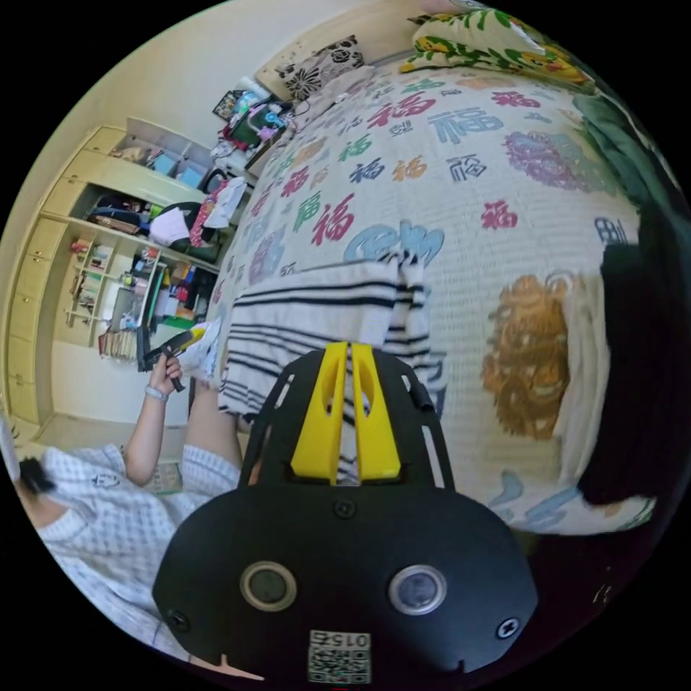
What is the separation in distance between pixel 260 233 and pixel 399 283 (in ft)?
1.704

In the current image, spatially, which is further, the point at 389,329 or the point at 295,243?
the point at 295,243

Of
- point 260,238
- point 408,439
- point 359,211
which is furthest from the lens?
point 260,238

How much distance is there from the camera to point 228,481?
34.8cm

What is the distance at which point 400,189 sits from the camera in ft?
0.799

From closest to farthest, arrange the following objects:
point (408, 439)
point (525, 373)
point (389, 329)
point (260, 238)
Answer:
point (408, 439) < point (525, 373) < point (389, 329) < point (260, 238)

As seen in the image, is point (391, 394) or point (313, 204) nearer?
point (391, 394)

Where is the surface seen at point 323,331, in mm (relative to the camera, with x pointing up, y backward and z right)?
(19, -278, -31)

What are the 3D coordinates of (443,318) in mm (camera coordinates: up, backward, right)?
(27, -188, 96)

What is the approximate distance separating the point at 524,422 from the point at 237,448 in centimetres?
58.9

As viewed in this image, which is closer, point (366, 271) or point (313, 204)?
point (366, 271)

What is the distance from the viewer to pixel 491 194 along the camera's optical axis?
0.163m

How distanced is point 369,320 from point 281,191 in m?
0.589

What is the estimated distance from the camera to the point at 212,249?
5.979ft

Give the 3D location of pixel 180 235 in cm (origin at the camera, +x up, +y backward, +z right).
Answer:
(79.6, -107.4, -118.7)

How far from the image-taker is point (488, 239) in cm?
16.6

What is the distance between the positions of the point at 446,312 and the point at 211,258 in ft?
7.914

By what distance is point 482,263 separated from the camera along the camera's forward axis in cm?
16.9

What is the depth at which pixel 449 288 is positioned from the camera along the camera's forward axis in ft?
0.616

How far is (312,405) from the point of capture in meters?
0.080

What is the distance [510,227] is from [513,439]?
206 millimetres

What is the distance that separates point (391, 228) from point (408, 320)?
133 mm

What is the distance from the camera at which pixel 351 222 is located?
11.49 inches
